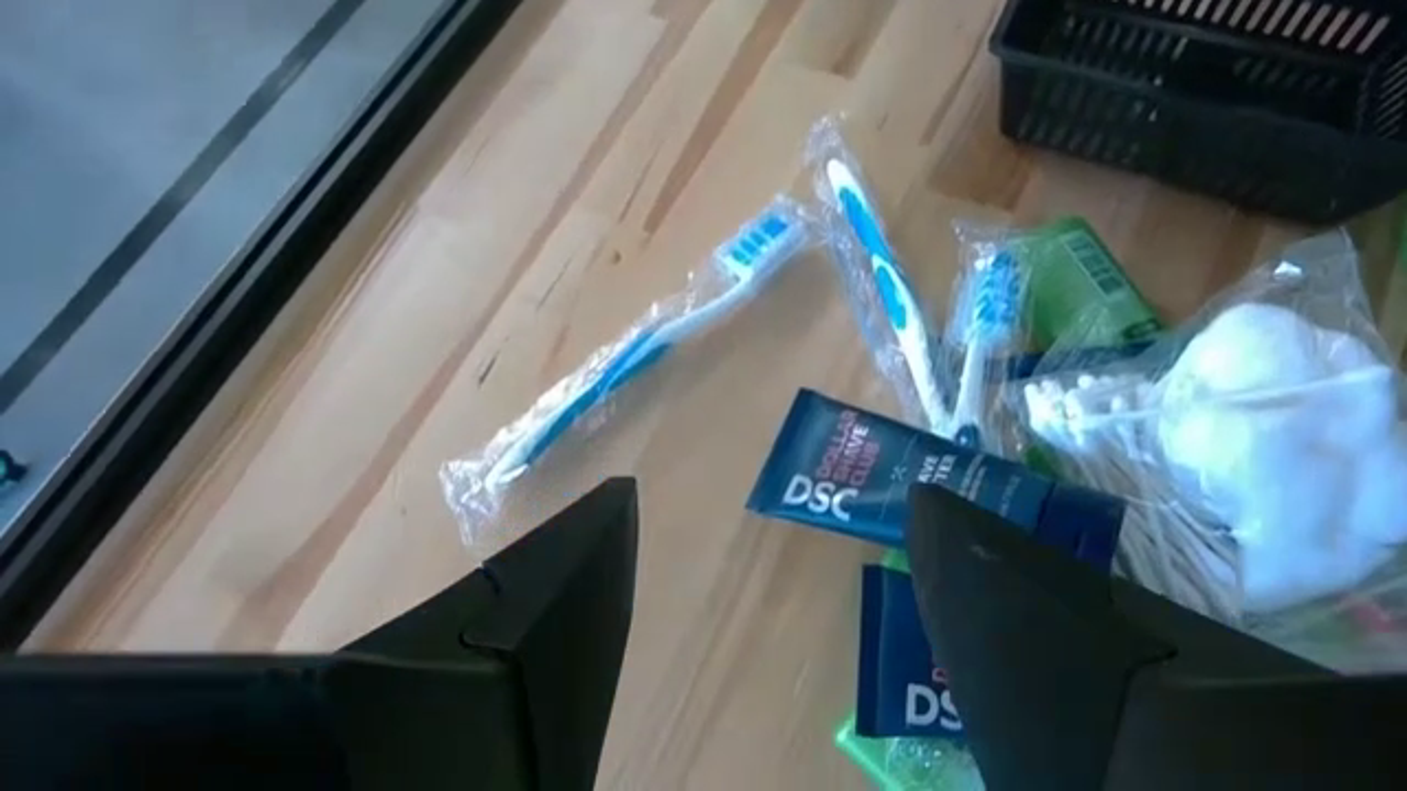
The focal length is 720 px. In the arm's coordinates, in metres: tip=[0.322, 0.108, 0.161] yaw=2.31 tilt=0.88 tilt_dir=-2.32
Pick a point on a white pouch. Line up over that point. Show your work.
White pouch: at (1254, 440)
Going straight down, the gripper lands at: (783, 679)
Offset right in the image ≈ 0.123 m
Offset up in the image ≈ 0.043 m
Image right, in the arm's axes = (cos(yaw), sin(yaw)) = (cos(2.31), sin(2.31)) = (-0.674, 0.739)
Image up, in the arm's axes = (-sin(yaw), cos(yaw)) = (-0.739, -0.674)
Move = offset right × image right + offset up × image up = 0.123 × (-0.674, 0.739) + 0.043 × (-0.739, -0.674) = (-0.115, 0.062) m
Goal = tip + move = (0.322, 0.108) + (-0.115, 0.062) = (0.207, 0.170) m
Distance to move = √((-0.115)² + 0.062²) = 0.131 m
Lined up before moving (within 0.02 m)? 0.131 ≥ 0.02, so no
